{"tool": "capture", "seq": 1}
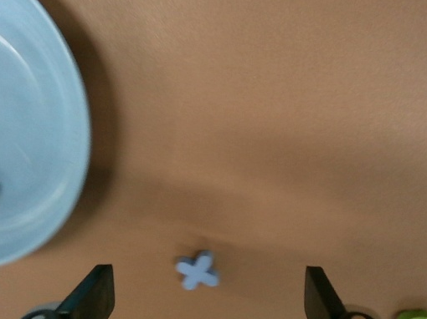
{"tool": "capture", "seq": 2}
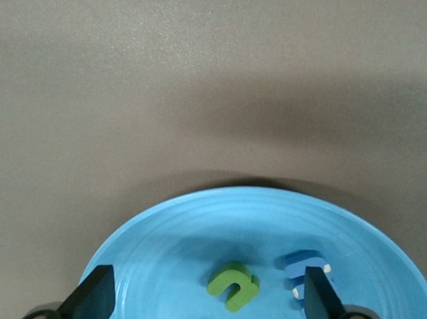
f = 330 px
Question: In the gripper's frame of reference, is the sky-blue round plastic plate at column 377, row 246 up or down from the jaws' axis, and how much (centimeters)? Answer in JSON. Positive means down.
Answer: {"down_cm": -2.1}

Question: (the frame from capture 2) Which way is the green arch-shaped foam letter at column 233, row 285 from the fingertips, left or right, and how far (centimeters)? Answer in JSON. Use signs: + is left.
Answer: {"left_cm": -1.3}

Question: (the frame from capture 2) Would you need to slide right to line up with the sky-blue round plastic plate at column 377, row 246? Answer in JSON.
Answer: {"value": true}

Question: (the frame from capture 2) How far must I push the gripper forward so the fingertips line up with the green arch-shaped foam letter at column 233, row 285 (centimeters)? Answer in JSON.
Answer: {"value_cm": 2.3}

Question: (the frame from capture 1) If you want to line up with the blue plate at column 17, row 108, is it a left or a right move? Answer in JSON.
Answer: {"value": "left"}

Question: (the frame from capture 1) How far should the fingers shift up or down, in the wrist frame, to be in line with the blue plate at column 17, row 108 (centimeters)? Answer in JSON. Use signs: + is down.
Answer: {"down_cm": -9.2}

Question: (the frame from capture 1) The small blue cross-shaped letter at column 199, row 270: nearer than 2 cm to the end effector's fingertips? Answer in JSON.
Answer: {"value": false}

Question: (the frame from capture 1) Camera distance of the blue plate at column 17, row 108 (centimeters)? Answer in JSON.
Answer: {"value_cm": 20.3}

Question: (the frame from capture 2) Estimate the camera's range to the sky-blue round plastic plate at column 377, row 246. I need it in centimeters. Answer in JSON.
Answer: {"value_cm": 15.9}

